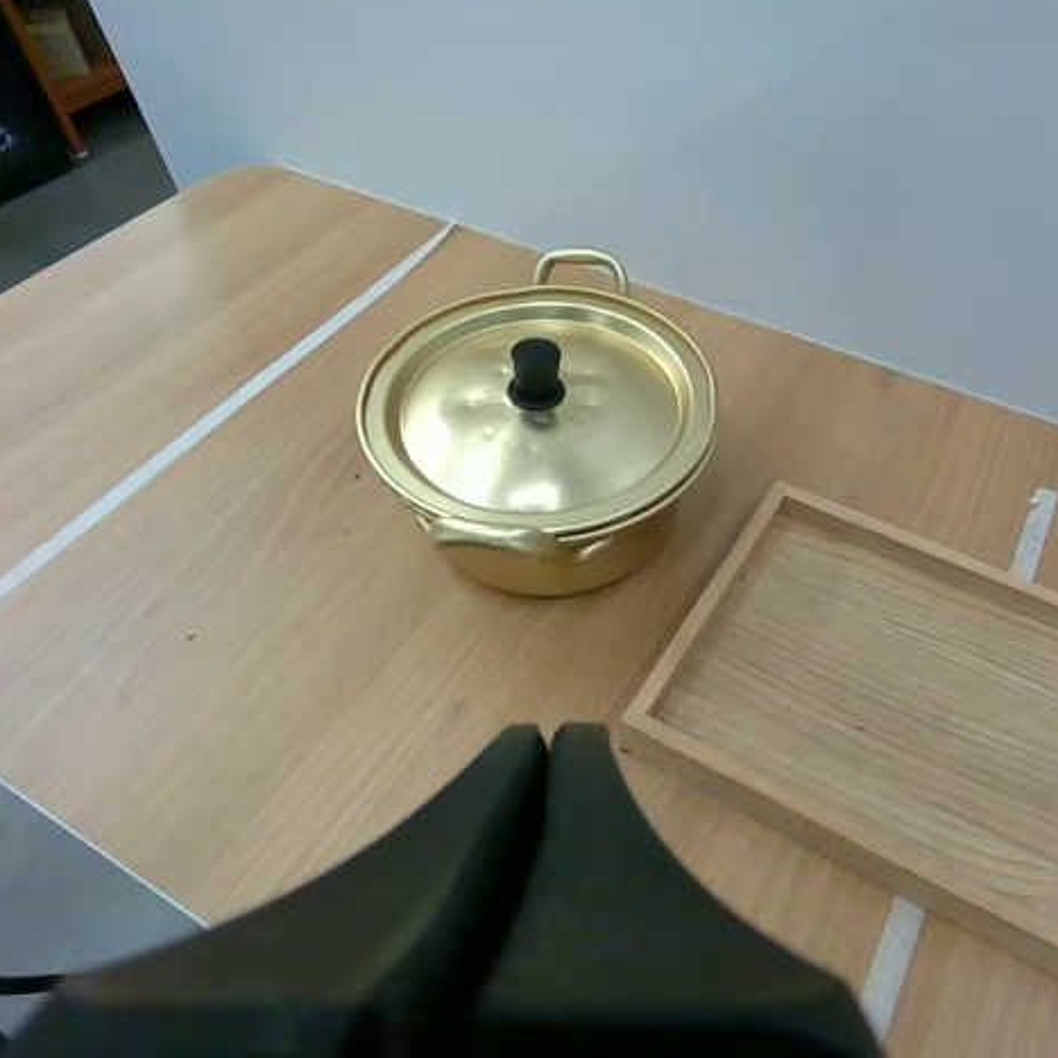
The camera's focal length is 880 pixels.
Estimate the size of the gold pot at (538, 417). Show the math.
Actual size ≈ 17.0 cm
Edge pixels: (453, 303), (654, 555)
Size in pixels = √((654 - 453)² + (555 - 303)²) = 322 px
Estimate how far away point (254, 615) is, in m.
0.42
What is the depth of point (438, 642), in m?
0.42
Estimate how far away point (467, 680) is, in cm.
40.3
